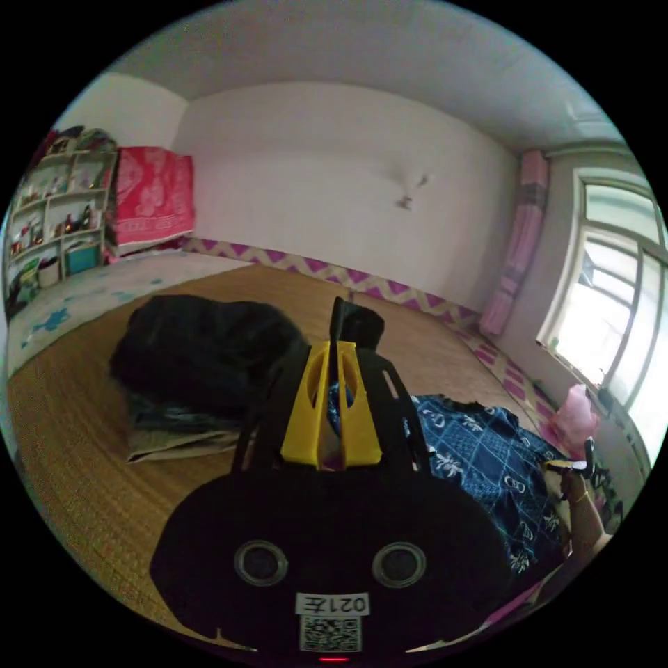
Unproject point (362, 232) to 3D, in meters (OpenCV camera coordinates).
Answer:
(0.273, -1.229, 2.034)

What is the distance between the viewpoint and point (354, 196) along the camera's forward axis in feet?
6.071

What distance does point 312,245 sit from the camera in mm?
2136

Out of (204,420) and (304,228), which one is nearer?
(204,420)

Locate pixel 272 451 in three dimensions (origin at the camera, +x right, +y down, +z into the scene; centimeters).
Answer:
(-2.4, 4.0, 6.2)

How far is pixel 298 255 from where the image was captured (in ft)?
7.197

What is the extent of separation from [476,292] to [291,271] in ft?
7.922

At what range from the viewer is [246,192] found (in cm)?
185.0

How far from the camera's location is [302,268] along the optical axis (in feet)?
7.392

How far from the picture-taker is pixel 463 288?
2.192m

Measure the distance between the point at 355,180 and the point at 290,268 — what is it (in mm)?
1297

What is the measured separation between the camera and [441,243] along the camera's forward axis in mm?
1994

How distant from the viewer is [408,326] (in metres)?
1.598

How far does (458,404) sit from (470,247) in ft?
7.126

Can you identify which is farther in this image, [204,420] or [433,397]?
[433,397]

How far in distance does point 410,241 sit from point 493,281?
1303 millimetres

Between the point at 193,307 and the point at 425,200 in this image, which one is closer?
the point at 193,307

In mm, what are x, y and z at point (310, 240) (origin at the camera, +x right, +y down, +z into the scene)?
(-328, -1168, 2105)

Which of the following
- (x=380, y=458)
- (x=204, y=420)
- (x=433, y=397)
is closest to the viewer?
(x=380, y=458)

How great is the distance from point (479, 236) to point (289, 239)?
2360 millimetres

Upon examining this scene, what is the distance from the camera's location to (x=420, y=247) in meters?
2.044

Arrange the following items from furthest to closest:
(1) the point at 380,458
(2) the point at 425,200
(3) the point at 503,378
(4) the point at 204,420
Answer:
(2) the point at 425,200
(3) the point at 503,378
(4) the point at 204,420
(1) the point at 380,458

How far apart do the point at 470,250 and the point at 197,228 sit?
11.871 ft
